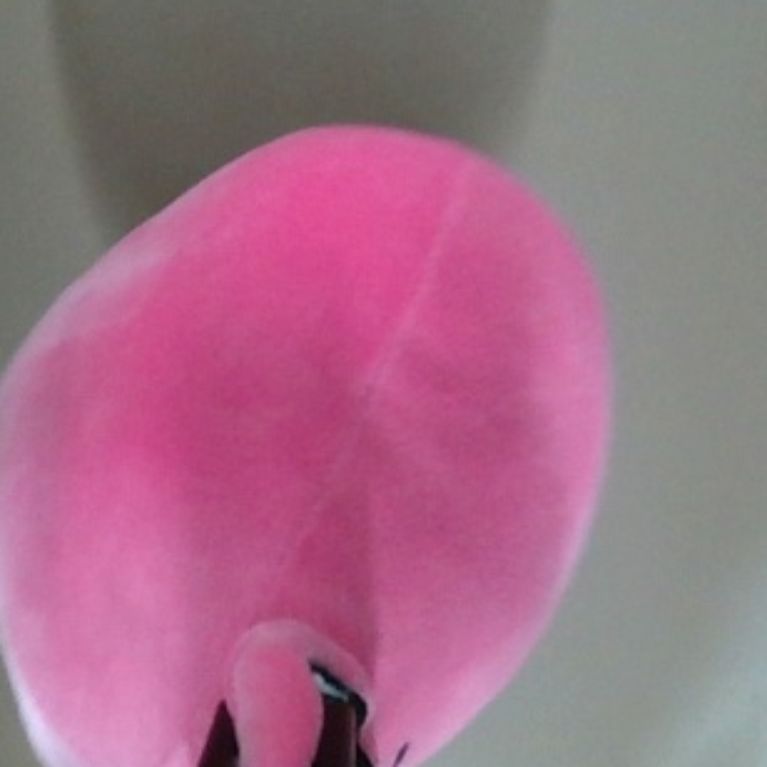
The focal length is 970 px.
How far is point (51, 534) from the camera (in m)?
0.172
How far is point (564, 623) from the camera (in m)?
0.445
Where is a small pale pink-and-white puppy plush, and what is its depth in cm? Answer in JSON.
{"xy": [300, 437], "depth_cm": 16.2}
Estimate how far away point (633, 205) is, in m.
0.330
